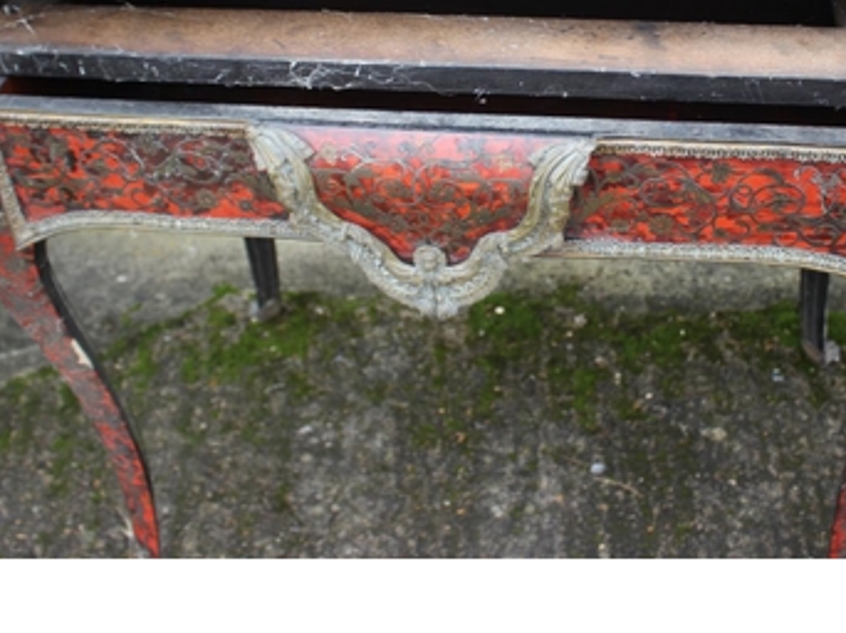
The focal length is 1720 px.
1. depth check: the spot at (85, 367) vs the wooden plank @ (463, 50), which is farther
the spot at (85, 367)
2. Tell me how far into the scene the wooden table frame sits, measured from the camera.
132 cm
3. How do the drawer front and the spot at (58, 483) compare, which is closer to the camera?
the drawer front
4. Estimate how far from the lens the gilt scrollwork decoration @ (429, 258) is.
139 cm
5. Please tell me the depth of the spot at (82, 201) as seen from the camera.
144 cm
